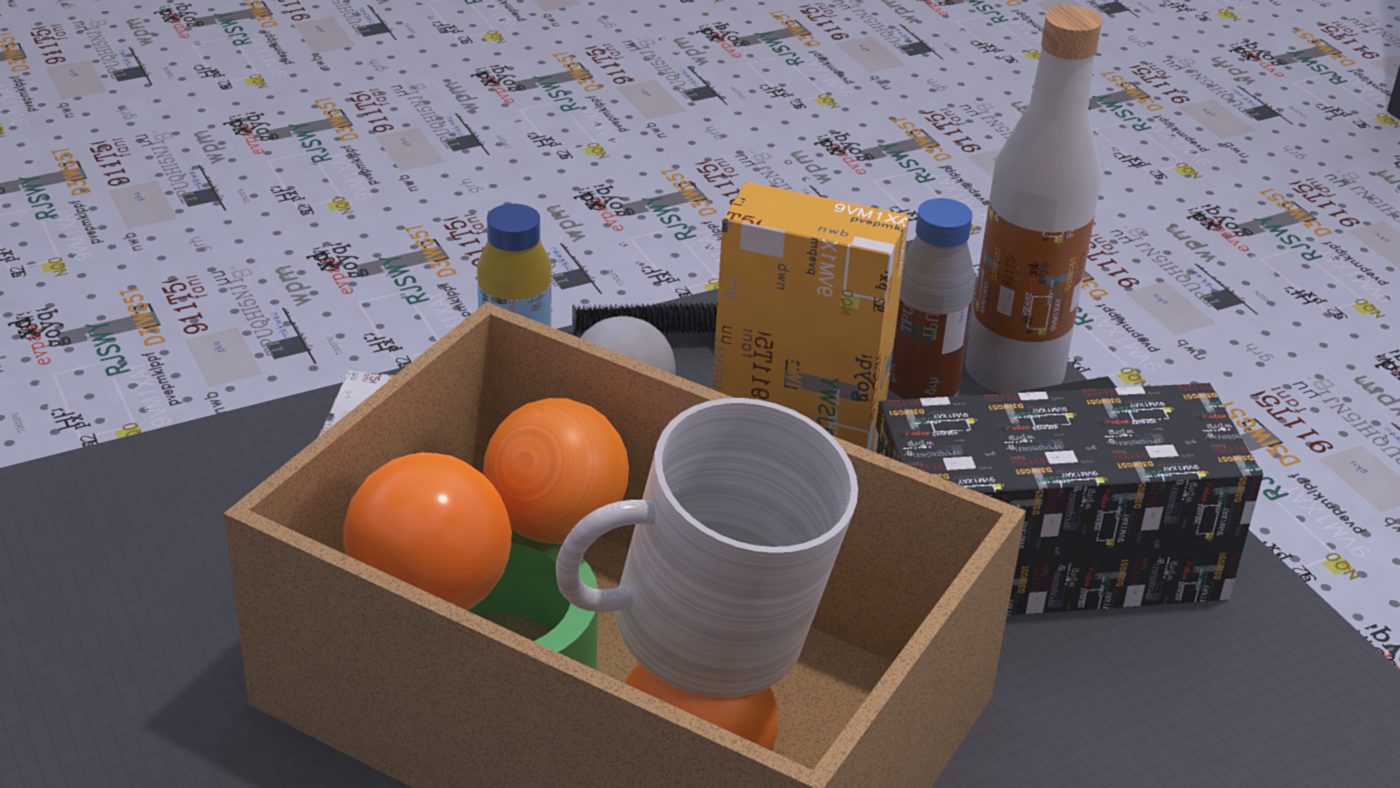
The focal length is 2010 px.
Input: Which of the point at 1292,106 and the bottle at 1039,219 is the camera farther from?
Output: the point at 1292,106
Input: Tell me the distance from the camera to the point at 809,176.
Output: 8.7 ft
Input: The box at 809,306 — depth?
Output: 3.4 ft
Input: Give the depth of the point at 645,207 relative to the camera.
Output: 8.4 ft
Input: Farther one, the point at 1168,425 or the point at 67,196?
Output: the point at 67,196
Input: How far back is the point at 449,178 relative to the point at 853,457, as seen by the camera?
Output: 5.5 ft
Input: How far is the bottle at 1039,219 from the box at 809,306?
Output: 0.5 ft
